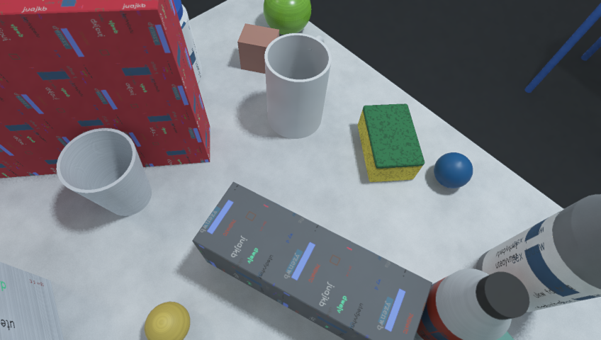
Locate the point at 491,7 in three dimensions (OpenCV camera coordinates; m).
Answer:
(0.935, -0.796, 1.754)

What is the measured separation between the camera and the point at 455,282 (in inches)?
10.92

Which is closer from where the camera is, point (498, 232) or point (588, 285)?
point (588, 285)

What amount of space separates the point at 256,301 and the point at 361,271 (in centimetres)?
12.1

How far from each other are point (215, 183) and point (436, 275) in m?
0.268

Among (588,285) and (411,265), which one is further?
(411,265)

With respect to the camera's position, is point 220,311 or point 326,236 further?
point 220,311

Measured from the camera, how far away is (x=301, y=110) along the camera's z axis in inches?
16.11

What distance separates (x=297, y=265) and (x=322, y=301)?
1.40 inches

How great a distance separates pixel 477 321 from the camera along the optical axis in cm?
25.7

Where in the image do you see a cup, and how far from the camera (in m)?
(102, 168), 0.387 m

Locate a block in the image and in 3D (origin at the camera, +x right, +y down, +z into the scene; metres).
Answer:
(255, 46), at (-0.059, -0.162, 0.468)

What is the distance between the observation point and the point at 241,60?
0.496 m

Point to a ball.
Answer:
(167, 322)

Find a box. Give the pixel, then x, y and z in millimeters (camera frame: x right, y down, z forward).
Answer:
(312, 269), at (10, 85, 305)

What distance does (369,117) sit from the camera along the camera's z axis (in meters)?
0.430

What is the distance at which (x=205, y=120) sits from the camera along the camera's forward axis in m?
0.429

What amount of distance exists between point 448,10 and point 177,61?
177.5 cm

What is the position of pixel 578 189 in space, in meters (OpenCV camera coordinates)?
(0.998, 0.070, 1.284)

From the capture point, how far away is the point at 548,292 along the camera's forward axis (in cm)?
29.8

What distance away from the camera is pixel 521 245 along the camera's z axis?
31.6cm
